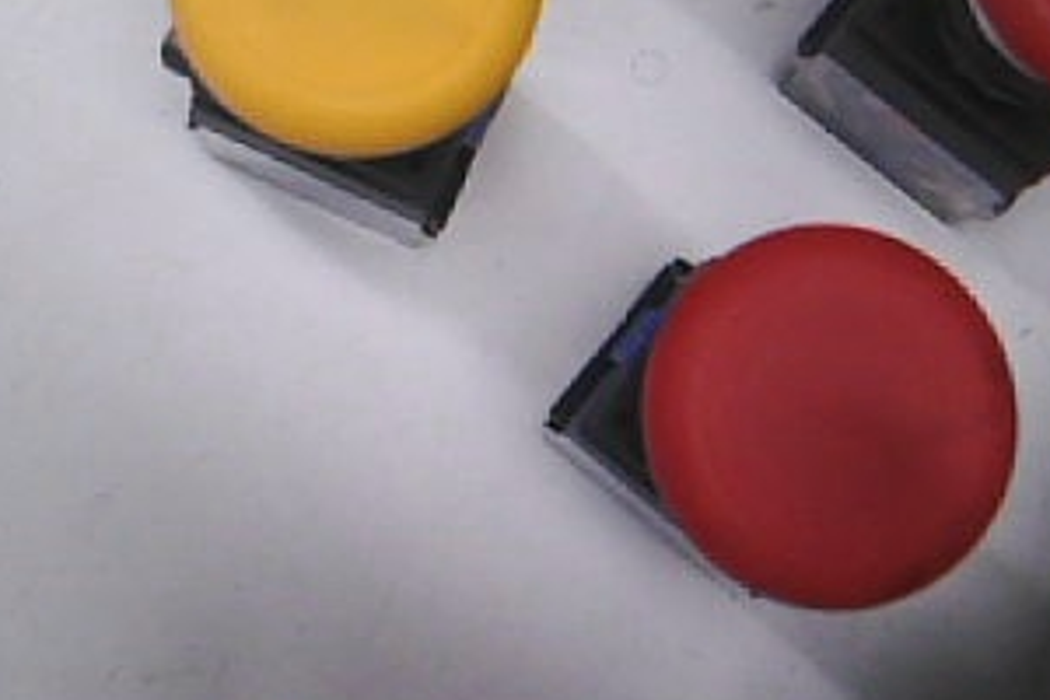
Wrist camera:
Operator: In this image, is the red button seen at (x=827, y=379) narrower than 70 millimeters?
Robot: yes
